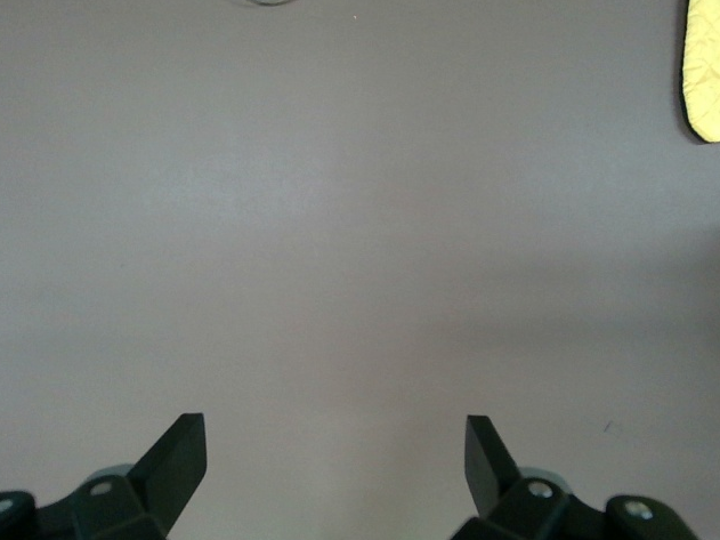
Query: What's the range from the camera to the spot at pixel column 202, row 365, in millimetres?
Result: That's 664 millimetres.
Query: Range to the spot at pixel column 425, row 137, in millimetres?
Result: Its depth is about 607 millimetres.
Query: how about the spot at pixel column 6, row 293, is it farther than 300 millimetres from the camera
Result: Yep.
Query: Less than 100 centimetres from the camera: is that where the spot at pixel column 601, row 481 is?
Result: Yep.
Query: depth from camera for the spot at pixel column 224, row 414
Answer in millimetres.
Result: Somewhere near 670 millimetres.
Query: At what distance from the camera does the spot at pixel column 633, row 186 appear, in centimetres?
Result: It's 59.8 centimetres away.
